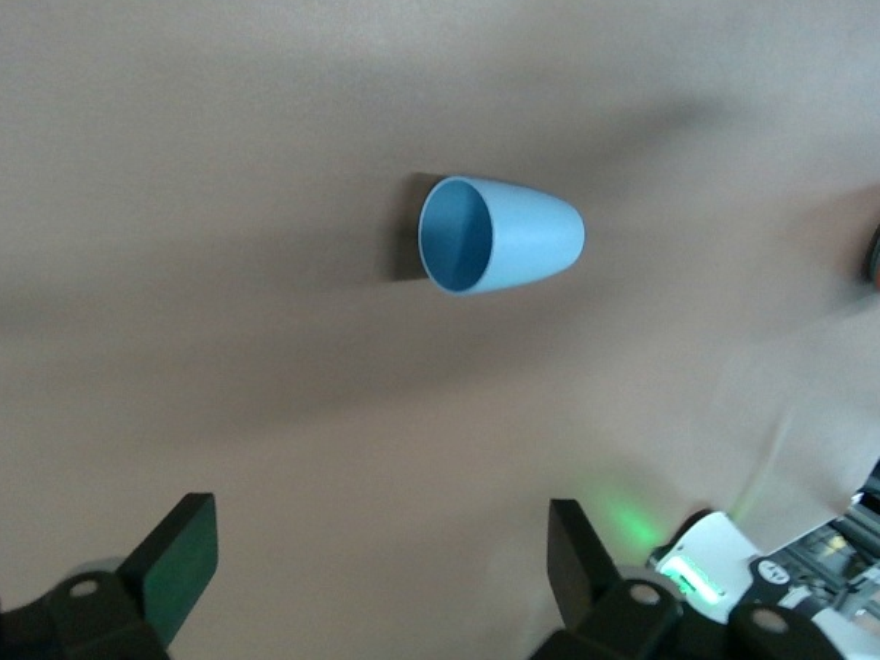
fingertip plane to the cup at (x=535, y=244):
8.4 inches.
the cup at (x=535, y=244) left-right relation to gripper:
Right.
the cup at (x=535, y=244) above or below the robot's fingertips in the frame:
Above.
